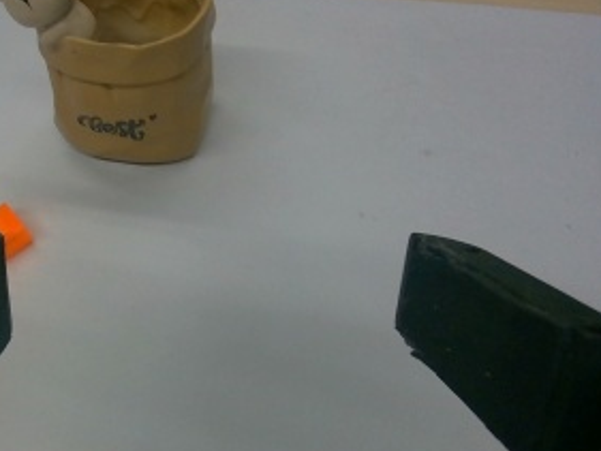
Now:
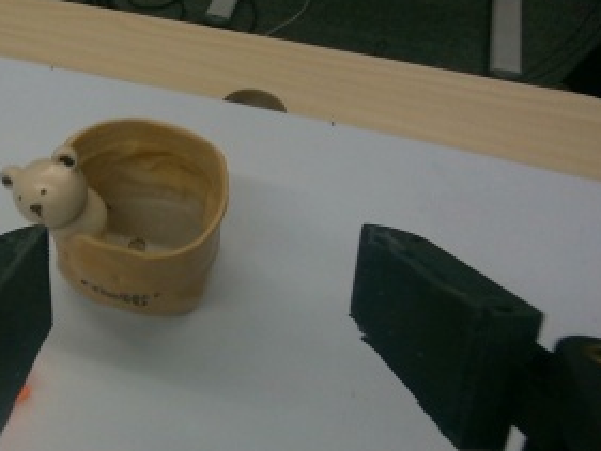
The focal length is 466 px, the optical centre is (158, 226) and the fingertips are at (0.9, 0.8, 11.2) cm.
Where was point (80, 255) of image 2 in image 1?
[72, 67]
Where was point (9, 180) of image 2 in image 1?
out of view
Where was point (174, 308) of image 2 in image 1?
[172, 151]
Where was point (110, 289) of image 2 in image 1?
[105, 118]
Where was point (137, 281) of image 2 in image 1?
[131, 91]
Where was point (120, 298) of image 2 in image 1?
[117, 130]
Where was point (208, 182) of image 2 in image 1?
[194, 3]
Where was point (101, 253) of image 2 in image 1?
[91, 50]
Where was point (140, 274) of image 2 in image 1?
[132, 77]
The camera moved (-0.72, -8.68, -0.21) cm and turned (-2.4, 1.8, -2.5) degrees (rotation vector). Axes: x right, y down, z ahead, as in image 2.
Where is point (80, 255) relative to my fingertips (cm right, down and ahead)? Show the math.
Match in image 1: (72, 67)
Lens distortion: small
Corrected for the turn = (72, 67) rotated by (2.4, -1.8, 2.5) degrees = (63, 40)
Disparity in y = 40 − 255 = -215 px
Pixels from centre = 40 − 226 = -186 px
Depth = (focal length × move down − pixels from centre × move ahead) / disparity = (466 × (-8.68) − (-186) × (-0.21)) / (-215) = (-4044.88 − 39.06) / (-215) = -4083.94 / (-215) = 19.0 cm
Right of the camera = (x − centre x) × depth / focal length = (80 − 158) × 19.0 / 466 = -3.2 cm
Down from the camera = (y − centre y) × depth / focal length = (255 − 226) × 19.0 / 466 = 1.2 cm
Offset = (right, down, depth) − fingertips = (-3.2, 1.2, 19.0) − (0.9, 0.8, 11.2) = (-4.1, 0.4, 7.8) cm
Between the fingers? no
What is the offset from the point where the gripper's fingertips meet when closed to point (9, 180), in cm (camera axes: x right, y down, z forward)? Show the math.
Match in image 1: out of view, so can't triangulate
Estimated depth ≈ 17.6 cm
Right of the camera = (x − centre x) × depth / focal length = (9 − 158) × 17.6 / 466 = -5.6 cm
Down from the camera = (y − centre y) × depth / focal length = (180 − 226) × 17.6 / 466 = -1.7 cm
Offset = (right, down, depth) − fingertips = (-5.6, -1.7, 17.6) − (0.9, 0.8, 11.2) = (-6.5, -2.5, 6.4) cm
Between the fingers? no
